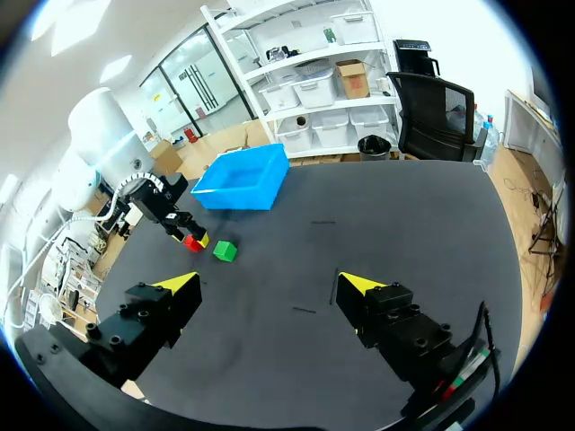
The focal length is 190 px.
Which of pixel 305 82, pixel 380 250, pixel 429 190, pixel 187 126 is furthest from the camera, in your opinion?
pixel 187 126

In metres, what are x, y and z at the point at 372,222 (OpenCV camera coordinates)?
(0.164, 0.022, 0.297)

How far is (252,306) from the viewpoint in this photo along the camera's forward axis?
0.278 meters

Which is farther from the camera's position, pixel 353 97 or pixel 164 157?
pixel 164 157

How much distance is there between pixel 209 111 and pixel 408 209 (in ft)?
13.142

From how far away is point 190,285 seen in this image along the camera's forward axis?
0.309 ft

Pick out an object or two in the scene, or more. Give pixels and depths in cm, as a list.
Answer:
- green cube [225,252]: 34.4 cm

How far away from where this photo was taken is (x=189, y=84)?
292.7cm

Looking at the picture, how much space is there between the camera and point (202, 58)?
2.503 metres

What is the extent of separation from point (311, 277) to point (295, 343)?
4.19 inches

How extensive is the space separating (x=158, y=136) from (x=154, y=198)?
458.4cm

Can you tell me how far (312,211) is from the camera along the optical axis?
36.7cm

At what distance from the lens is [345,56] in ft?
3.663

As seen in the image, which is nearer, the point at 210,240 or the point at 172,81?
the point at 210,240

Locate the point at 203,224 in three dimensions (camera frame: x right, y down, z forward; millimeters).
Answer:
(-194, 38, 478)

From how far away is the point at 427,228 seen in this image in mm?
240

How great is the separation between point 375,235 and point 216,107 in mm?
3892

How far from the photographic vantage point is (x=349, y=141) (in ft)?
4.580
